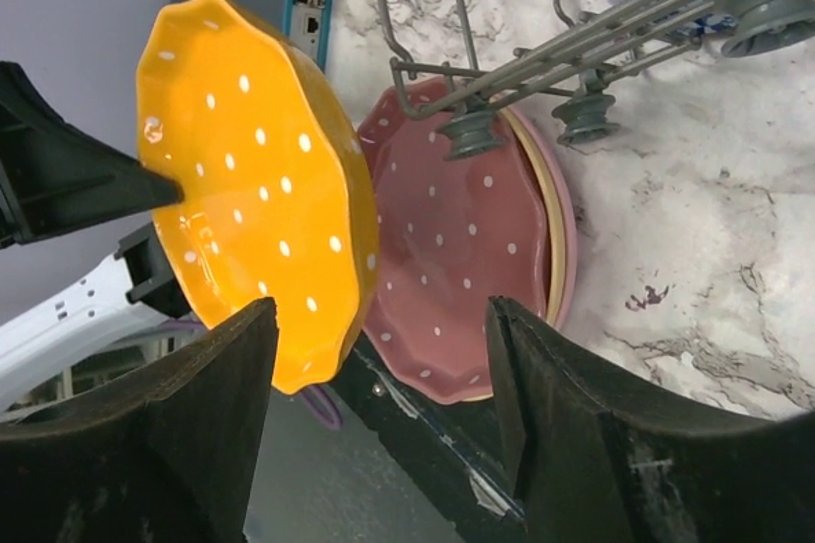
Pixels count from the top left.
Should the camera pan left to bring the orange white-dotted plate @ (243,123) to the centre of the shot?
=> Yes.
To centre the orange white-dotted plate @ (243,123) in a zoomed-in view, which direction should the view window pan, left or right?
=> Left.
